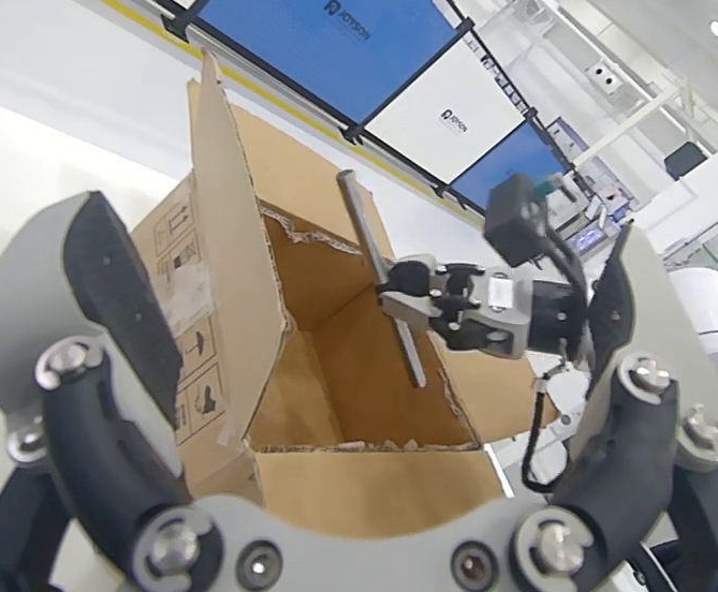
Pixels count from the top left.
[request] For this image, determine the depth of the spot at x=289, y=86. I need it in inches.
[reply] 115.0
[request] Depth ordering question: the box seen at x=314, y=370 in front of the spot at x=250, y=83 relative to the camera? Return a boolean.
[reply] True
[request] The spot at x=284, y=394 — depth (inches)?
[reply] 23.6
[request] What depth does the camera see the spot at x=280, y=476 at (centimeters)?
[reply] 31.3
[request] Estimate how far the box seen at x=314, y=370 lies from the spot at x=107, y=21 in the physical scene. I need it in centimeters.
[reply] 200.1
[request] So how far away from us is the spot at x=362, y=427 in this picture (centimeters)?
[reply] 62.3
